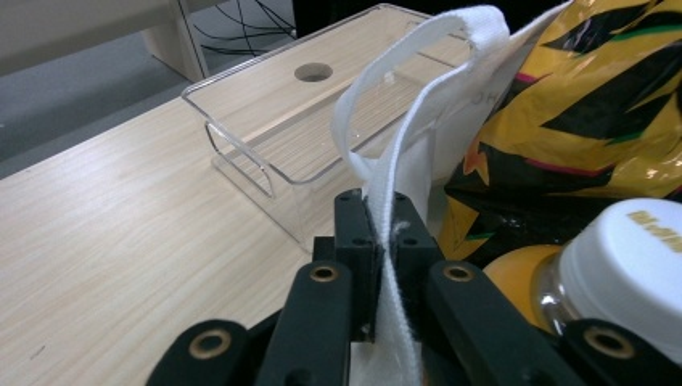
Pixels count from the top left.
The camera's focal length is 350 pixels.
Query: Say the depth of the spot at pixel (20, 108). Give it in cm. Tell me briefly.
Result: 153.3 cm.
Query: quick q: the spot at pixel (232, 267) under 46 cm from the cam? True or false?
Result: true
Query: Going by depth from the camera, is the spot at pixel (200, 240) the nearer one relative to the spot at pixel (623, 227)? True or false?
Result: false
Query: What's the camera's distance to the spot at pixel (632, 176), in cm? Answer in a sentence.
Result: I'd say 11.7 cm.
